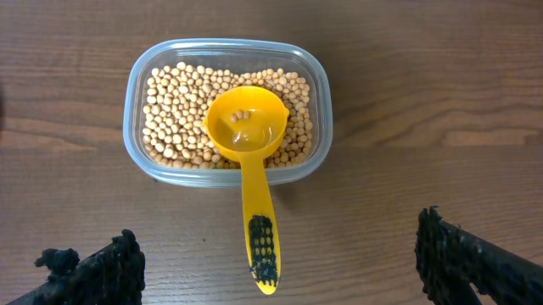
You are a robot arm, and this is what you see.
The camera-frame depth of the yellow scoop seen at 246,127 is 244 millimeters.
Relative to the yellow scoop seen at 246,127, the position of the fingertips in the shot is lower.
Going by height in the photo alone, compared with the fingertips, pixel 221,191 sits higher.
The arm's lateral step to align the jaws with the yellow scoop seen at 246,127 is 21 millimeters to the left.
